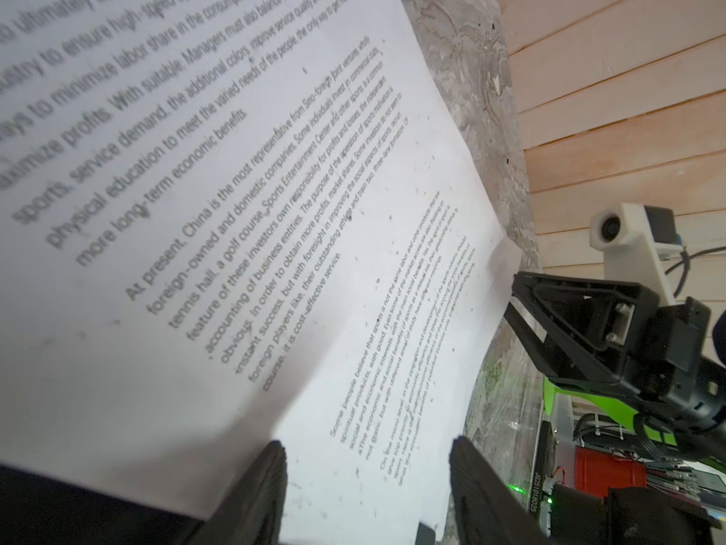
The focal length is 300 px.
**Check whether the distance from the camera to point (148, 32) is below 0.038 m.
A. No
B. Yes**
A. No

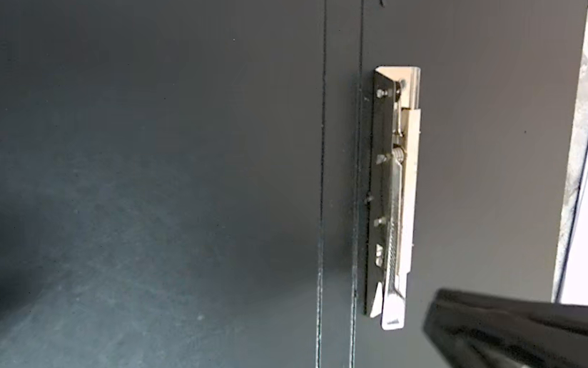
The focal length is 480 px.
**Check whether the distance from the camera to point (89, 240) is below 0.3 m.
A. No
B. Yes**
B. Yes

